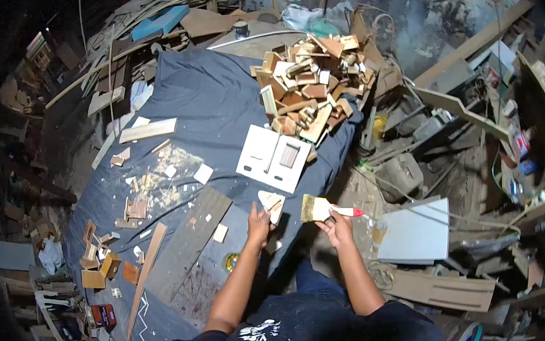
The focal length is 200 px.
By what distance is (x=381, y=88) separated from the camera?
1279mm

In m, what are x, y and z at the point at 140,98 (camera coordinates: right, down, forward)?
(-1.276, -0.695, 1.514)

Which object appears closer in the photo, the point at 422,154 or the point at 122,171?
the point at 122,171

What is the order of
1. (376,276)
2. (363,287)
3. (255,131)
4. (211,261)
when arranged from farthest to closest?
(376,276) > (255,131) > (211,261) > (363,287)

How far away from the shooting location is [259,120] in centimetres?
93.8

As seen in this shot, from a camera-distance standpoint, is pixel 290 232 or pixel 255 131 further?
pixel 255 131

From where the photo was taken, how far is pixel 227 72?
1.056 meters

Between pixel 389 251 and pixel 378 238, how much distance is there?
0.194m

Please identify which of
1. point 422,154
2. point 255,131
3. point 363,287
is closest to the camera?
point 363,287

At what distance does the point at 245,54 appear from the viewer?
1.143 m

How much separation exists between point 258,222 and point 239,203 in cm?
26.1

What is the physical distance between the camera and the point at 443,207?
83.4 centimetres

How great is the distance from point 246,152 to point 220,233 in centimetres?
35.0

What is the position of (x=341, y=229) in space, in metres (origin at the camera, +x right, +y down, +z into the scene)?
(0.192, 0.163, 0.515)

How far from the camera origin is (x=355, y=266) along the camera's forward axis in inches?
17.36

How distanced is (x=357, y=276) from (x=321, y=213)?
0.706ft

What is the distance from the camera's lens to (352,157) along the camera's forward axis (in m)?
1.559

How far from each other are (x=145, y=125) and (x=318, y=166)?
98.1 cm

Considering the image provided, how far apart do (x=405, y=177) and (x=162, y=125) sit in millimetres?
1567

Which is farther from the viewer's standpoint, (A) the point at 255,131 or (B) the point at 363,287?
(A) the point at 255,131

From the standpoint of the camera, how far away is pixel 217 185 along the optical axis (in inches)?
32.61

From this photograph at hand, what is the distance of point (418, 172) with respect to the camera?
1.175 metres

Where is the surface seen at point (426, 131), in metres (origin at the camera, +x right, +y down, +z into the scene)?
(1.134, -0.306, 1.133)
